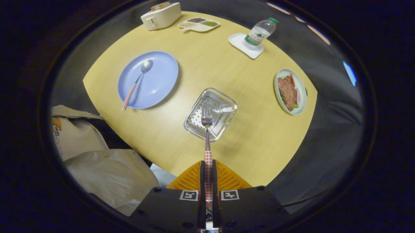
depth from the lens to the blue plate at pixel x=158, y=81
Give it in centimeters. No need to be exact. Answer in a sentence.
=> The blue plate at pixel x=158, y=81 has a depth from the camera of 27 cm.
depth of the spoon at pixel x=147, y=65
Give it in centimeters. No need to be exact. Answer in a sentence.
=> The spoon at pixel x=147, y=65 has a depth from the camera of 26 cm.
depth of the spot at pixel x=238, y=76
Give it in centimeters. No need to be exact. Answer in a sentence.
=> The spot at pixel x=238, y=76 has a depth from the camera of 30 cm.
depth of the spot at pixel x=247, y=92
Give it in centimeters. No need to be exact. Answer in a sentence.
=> The spot at pixel x=247, y=92 has a depth from the camera of 31 cm.
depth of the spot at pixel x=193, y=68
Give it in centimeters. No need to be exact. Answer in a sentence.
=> The spot at pixel x=193, y=68 has a depth from the camera of 29 cm.
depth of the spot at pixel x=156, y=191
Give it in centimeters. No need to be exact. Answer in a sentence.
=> The spot at pixel x=156, y=191 has a depth from the camera of 6 cm.
